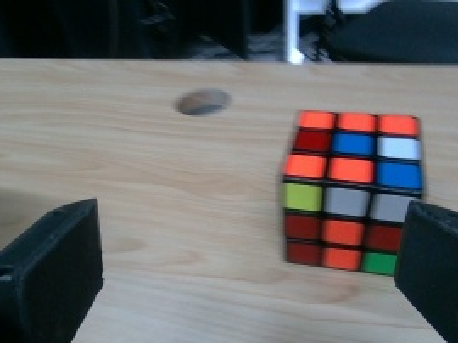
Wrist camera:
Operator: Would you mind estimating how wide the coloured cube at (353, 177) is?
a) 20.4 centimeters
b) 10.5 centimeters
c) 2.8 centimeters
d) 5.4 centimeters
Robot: d) 5.4 centimeters
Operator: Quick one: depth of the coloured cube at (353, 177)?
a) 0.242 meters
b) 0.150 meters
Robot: b) 0.150 meters
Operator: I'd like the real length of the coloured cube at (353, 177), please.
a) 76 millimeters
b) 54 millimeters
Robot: a) 76 millimeters
